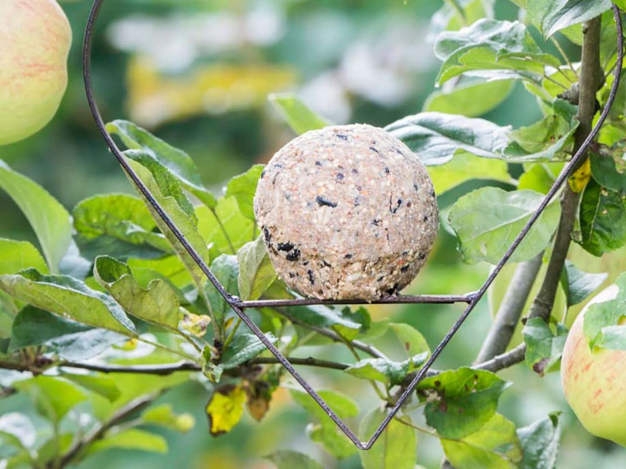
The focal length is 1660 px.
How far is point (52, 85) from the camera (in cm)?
65.2
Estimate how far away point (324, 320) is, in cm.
68.8
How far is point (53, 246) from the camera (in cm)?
72.7
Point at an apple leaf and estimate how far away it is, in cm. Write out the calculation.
Position in the image: (492, 50)
Edge pixels: (434, 48), (558, 59)
Span in pixels = sqrt((558 - 434)^2 + (59 - 48)^2) = 124 px
True span: about 5.1 cm
Distance = focal length * true span / span in pixels = 1660 * 5.1 / 124 = 68.3 cm
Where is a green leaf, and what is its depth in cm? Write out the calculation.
Position in the image: (478, 138)
Edge pixels: (385, 128), (567, 142)
Span in pixels = sqrt((567 - 385)^2 + (142 - 128)^2) = 183 px
True span: about 7.6 cm
Distance = focal length * true span / span in pixels = 1660 * 7.6 / 183 = 68.9 cm
